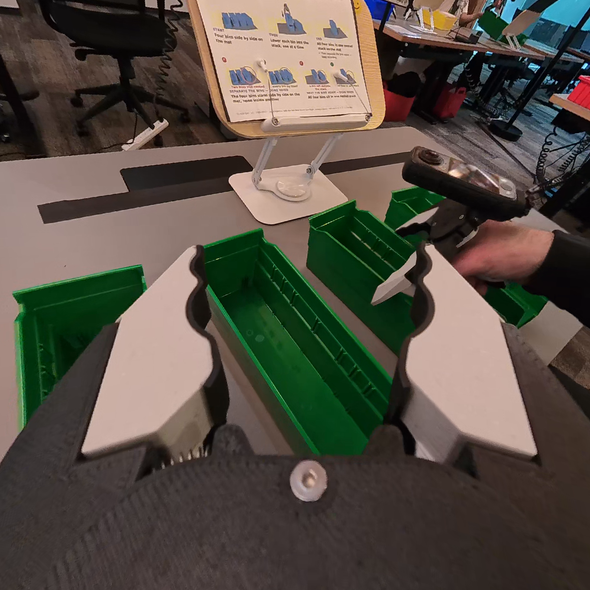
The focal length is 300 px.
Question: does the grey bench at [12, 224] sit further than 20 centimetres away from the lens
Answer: yes

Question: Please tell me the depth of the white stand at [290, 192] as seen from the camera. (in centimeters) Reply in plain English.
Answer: 61.2 centimetres from the camera.

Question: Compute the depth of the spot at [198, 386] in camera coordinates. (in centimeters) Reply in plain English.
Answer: Estimated at 7.1 centimetres.

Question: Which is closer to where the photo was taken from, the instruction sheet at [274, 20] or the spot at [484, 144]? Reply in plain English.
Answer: Going with the instruction sheet at [274, 20].

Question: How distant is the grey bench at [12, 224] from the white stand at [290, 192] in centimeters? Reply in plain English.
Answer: The distance is about 44.7 centimetres.

